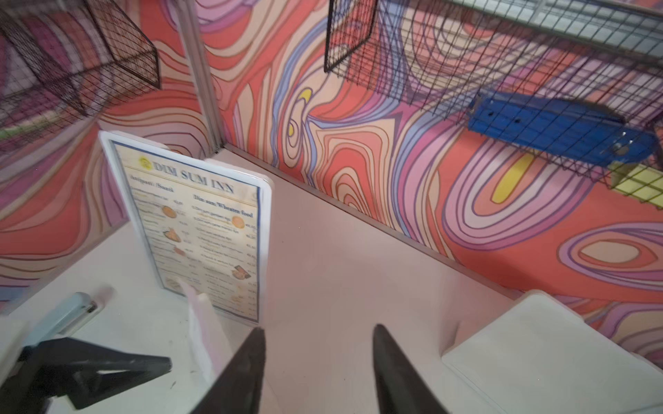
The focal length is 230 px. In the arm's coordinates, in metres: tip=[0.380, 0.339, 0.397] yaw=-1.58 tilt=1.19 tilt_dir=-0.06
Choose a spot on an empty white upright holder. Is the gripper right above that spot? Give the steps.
Empty white upright holder: pixel (555, 358)
Where the gripper would land: (291, 403)
Error right in the picture ≈ 0.359 m
Error up in the picture ≈ 0.041 m
Picture right, in the arm's axes = (cos(yaw), sin(yaw)) = (cos(-1.58), sin(-1.58)) = (-0.009, -1.000)
Picture up, in the arm's axes = (-sin(yaw), cos(yaw)) = (1.000, -0.009)
Move = error right · picture right + error up · picture up = 0.359 · (-0.009, -1.000) + 0.041 · (1.000, -0.009) = (0.038, -0.359) m
Goal = tip + move = (0.380, 0.339) + (0.038, -0.359) = (0.418, -0.020) m
Length of the move = √(0.038² + (-0.359)²) = 0.361 m
Lined up (within 0.02 m)? 0.361 ≥ 0.02, so no
